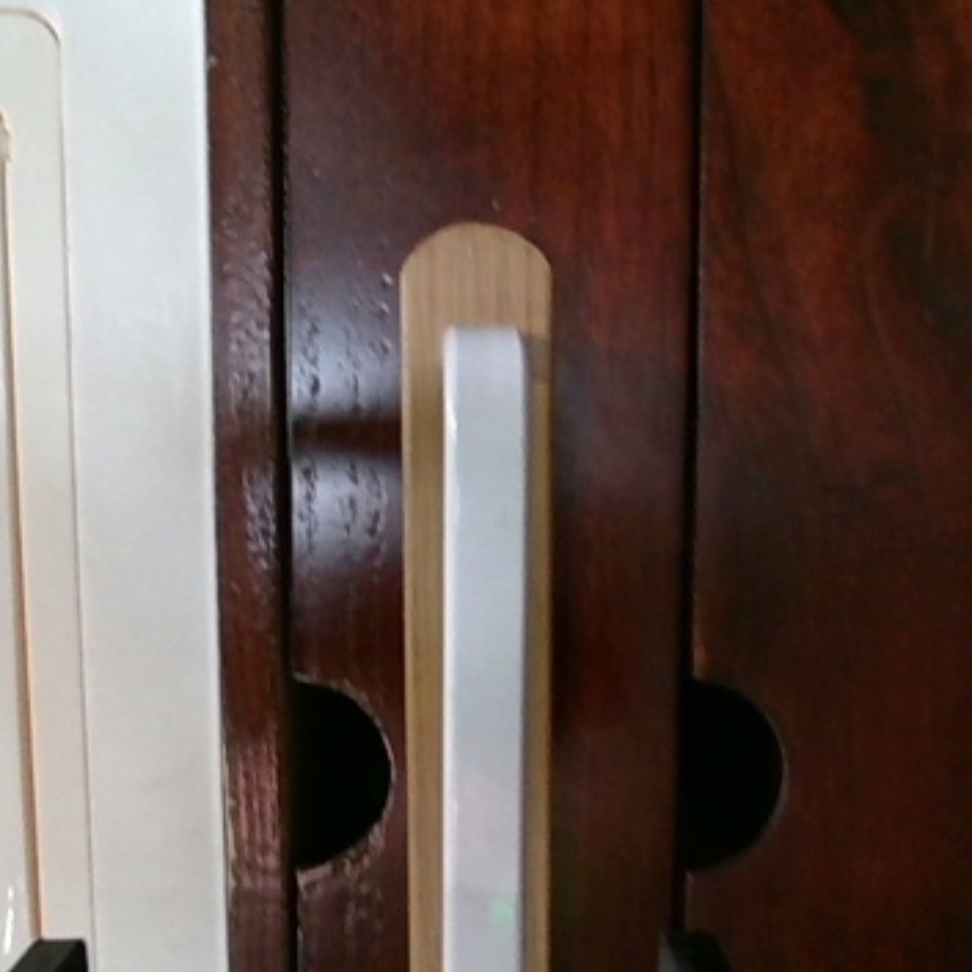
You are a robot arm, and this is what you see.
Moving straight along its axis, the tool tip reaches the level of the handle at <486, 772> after 0.029m.
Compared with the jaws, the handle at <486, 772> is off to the right.
